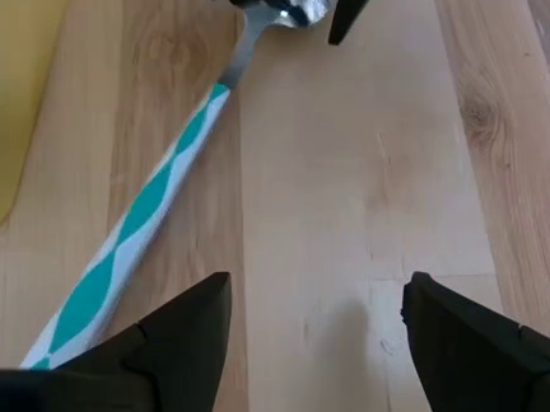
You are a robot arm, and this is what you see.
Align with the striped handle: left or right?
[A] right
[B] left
[B] left
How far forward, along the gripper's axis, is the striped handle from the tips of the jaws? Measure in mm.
5 millimetres.
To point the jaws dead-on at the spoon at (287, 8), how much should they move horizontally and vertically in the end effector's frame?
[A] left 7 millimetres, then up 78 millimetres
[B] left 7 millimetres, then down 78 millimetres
[A] left 7 millimetres, then up 78 millimetres
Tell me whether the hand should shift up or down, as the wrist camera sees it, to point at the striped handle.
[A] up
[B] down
[B] down
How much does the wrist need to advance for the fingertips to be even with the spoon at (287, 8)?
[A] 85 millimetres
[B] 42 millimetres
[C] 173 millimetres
[A] 85 millimetres
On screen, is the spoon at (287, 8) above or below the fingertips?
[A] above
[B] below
[A] above
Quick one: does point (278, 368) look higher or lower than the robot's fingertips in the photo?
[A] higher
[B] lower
[B] lower
